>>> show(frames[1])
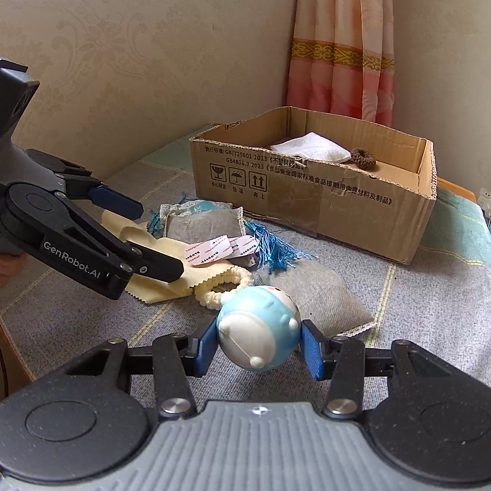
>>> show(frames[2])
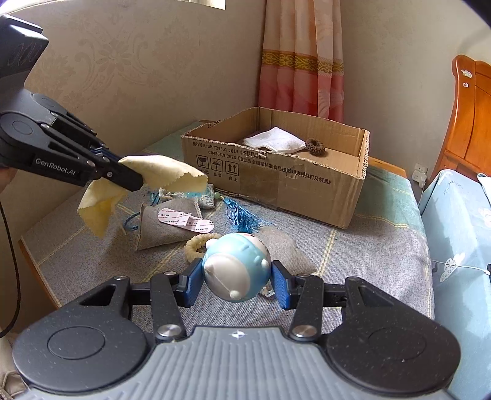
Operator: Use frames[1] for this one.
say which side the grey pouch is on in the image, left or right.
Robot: right
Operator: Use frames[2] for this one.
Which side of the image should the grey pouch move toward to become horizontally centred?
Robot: right
